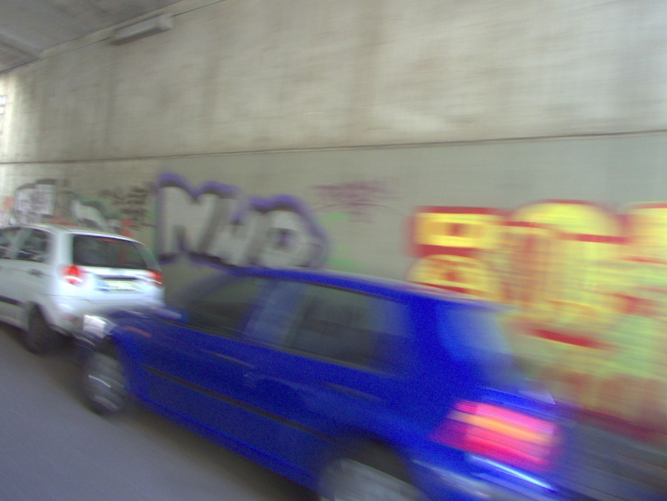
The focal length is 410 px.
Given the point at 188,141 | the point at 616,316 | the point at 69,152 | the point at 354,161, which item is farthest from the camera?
the point at 69,152

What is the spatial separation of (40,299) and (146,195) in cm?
282

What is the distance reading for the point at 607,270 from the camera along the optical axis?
3530 millimetres

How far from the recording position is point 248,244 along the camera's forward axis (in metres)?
5.75

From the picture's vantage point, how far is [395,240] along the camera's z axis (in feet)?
15.0

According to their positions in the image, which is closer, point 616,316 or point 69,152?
point 616,316

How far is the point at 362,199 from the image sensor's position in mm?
4833

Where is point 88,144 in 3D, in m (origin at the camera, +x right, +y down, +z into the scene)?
(-4.91, -2.04, 8.29)

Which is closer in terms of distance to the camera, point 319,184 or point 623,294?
point 623,294

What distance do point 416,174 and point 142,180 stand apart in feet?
16.6

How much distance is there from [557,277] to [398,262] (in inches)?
61.1

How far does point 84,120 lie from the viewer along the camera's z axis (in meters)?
8.42

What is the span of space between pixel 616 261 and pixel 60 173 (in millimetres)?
9948

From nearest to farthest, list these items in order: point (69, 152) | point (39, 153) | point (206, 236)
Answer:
point (206, 236), point (69, 152), point (39, 153)

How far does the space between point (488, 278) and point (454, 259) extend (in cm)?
39

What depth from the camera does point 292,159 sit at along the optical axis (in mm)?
5469

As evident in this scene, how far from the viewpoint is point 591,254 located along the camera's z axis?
3.59m

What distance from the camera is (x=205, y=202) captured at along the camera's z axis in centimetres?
630

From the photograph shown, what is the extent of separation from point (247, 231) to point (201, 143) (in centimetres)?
173

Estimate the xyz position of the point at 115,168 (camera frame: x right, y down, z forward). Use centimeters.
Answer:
(-406, -146, 769)

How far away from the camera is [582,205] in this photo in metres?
3.65

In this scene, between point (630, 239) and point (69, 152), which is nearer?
point (630, 239)

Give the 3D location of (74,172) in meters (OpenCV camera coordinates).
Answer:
(-5.34, -1.55, 8.52)
